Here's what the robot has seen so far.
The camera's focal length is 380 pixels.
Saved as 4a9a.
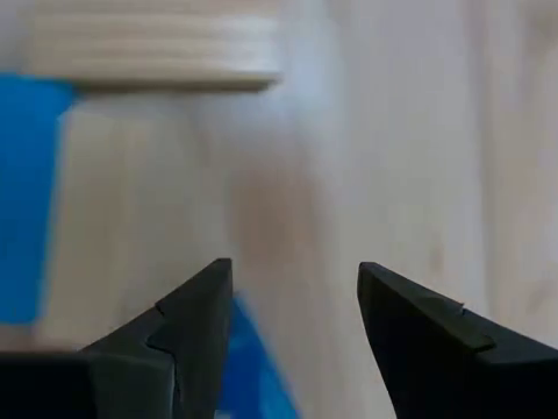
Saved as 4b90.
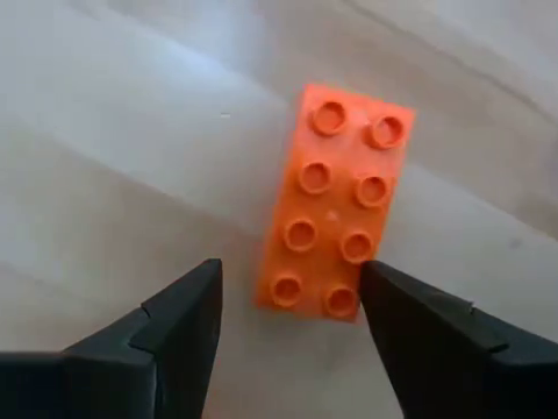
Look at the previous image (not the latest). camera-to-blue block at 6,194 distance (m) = 0.11
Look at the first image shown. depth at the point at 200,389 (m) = 0.07
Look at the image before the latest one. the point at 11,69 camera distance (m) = 0.12
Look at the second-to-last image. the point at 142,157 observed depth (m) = 0.13
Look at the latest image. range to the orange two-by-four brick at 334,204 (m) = 0.11
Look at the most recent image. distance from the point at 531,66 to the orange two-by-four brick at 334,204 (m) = 0.08
